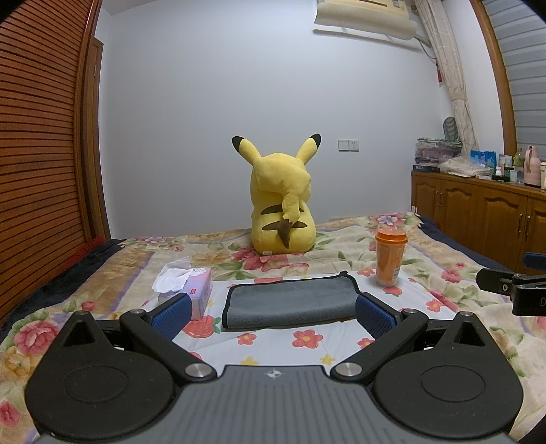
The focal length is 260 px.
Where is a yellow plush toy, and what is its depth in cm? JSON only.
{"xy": [283, 225], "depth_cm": 82.2}
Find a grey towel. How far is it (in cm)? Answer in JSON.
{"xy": [321, 299], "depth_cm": 52.1}
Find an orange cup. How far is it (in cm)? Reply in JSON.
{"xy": [391, 241], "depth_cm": 54.1}
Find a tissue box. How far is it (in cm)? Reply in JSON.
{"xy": [198, 287], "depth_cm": 50.5}
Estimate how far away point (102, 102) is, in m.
1.483
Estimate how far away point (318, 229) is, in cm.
112.4
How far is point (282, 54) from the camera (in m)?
1.563
